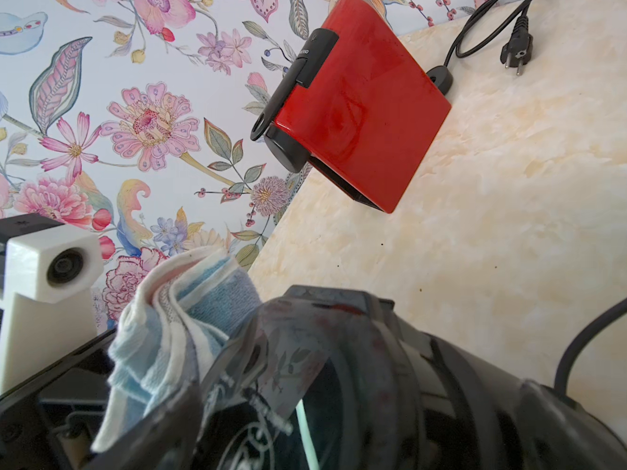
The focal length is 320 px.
Query: For the red machine at (355,112), give the up-or-down offset from the gripper's boresight in the wrist image. Round it.
Result: up: 0.03 metres
Query: What is the forward (approach-axis) distance from the jaw tips to the red machine at (355,112)? Round it.
Result: 0.36 metres
Query: Measure how far the cloth at (185,312) is from the gripper's fingertips. Round it.
Result: 0.09 metres
